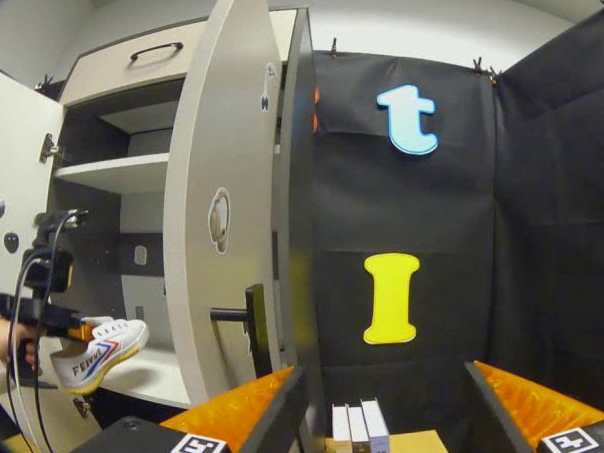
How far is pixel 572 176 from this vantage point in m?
0.600

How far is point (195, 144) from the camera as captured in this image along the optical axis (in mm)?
192

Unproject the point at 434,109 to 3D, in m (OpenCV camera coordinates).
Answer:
(0.442, -0.471, 0.980)

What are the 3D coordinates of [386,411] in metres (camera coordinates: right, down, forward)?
(0.245, 0.721, 0.901)

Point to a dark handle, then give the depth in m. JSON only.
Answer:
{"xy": [239, 316], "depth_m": 0.205}

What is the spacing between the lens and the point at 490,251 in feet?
2.992

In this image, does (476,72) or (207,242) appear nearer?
(207,242)

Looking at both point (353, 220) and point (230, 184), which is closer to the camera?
point (230, 184)

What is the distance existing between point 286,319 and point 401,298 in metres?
0.616

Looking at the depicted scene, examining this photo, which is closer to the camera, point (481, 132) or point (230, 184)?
point (230, 184)

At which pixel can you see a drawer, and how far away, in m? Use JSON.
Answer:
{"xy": [134, 63], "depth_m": 0.486}

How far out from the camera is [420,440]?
0.657m

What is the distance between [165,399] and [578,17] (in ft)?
12.171

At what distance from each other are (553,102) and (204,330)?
103.8cm

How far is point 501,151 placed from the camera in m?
0.919

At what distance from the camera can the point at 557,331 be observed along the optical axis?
0.592 m

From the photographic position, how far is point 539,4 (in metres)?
1.502

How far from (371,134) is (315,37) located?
0.618m

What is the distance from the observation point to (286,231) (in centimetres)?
43.1
